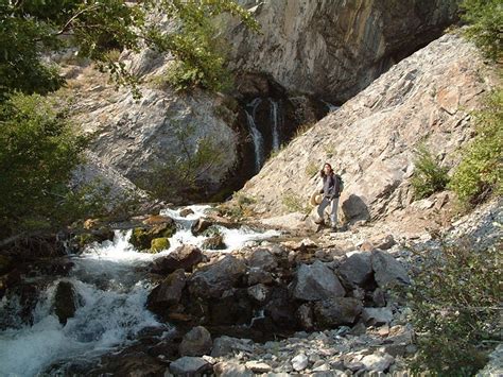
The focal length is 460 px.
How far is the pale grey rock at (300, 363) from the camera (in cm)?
602.0
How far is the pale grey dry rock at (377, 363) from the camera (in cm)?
541.0
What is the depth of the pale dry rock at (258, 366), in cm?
600.4
